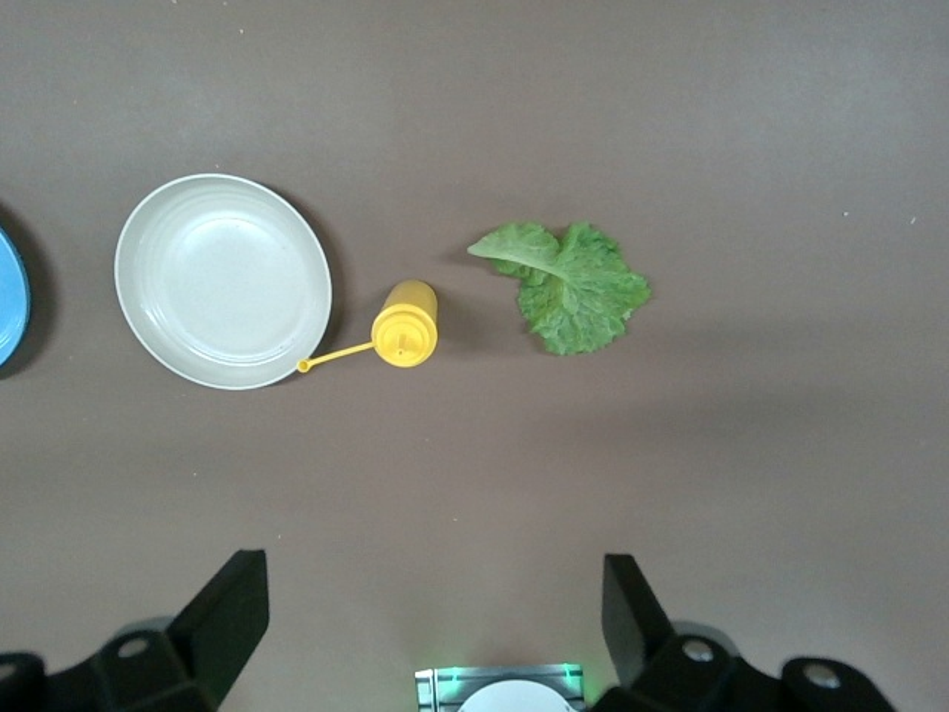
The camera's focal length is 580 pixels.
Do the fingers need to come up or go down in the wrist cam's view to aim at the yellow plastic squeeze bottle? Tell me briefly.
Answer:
Up, as the camera sees it.
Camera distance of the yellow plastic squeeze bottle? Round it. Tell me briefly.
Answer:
41 cm or so.
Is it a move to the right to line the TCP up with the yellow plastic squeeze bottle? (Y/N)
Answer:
N
